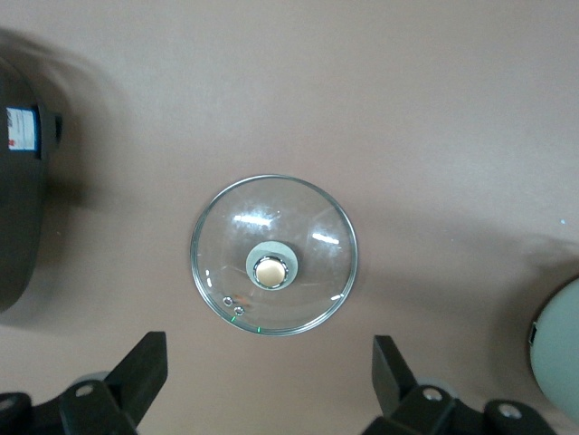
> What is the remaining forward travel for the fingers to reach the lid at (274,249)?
0.314 m.
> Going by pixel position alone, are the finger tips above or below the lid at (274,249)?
Below.
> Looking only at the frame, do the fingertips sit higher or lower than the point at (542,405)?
Higher.
